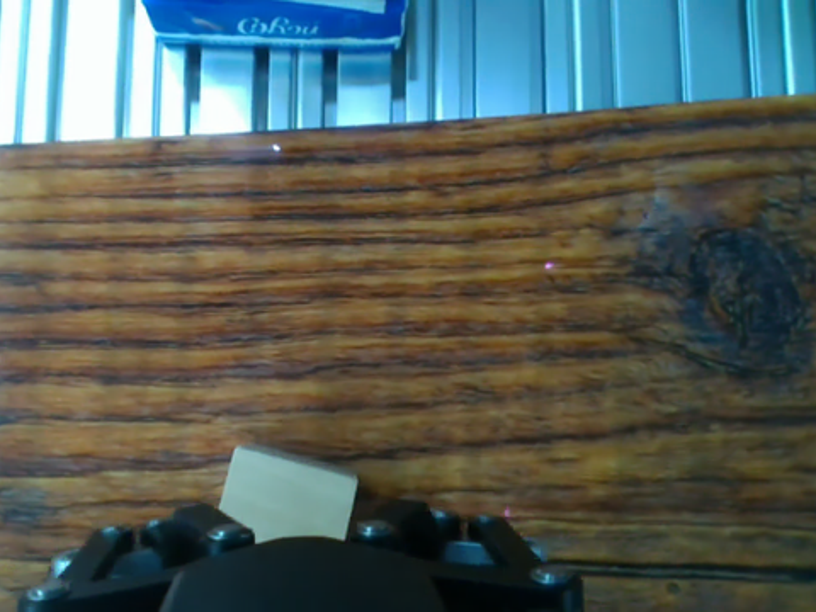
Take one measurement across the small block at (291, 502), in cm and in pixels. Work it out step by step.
Real size ≈ 6.0 cm
Edge pixels: (225, 485), (348, 517)
Apparent size = sqrt((348 - 225)^2 + (517 - 485)^2) = 127 px
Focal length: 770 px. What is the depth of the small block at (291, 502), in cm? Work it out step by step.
Depth = focal length * real size / apparent size = 770 * 6.0 / 127 = 36.4 cm
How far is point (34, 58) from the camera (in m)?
0.453
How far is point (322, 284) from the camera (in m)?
0.430
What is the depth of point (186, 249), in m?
0.435
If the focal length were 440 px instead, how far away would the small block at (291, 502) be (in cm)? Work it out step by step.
Depth = focal length * real size / apparent size = 440 * 6.0 / 127 = 20.8 cm
